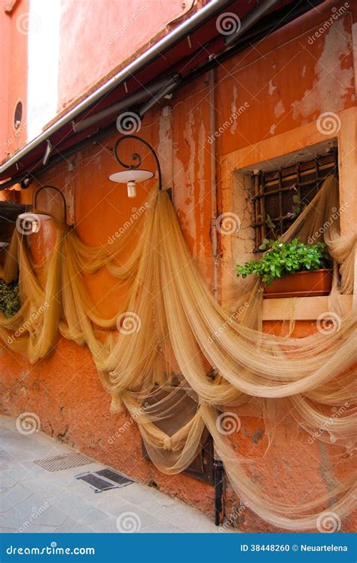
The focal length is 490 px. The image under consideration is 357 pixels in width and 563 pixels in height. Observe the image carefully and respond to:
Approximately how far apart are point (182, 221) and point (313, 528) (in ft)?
9.51

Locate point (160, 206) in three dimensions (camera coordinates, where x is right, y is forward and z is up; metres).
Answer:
(-0.19, 4.90, 0.76)

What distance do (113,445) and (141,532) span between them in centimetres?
170

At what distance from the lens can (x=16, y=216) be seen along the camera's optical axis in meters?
8.49

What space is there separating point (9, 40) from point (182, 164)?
27.2ft

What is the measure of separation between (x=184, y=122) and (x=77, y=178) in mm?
2550

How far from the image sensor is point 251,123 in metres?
4.21

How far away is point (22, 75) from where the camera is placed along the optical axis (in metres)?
10.2

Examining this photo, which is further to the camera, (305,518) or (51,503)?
(51,503)

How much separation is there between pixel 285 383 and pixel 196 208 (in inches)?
78.4

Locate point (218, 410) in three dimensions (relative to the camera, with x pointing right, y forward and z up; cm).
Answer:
(35, 425, -112)

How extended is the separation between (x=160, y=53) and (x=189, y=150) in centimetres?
96

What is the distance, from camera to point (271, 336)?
11.9 feet

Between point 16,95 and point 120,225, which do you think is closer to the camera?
point 120,225

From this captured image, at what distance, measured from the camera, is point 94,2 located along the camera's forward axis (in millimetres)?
7469

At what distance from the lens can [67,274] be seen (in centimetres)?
661

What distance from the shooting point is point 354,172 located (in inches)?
132

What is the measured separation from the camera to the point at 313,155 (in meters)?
3.86

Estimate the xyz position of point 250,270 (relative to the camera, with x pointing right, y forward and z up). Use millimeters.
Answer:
(575, 3900, 84)

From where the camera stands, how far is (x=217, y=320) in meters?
4.00

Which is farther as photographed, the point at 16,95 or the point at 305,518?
the point at 16,95

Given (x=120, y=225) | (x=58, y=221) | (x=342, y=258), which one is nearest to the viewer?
(x=342, y=258)

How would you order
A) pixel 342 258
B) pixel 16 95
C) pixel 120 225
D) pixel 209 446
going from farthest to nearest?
1. pixel 16 95
2. pixel 120 225
3. pixel 209 446
4. pixel 342 258
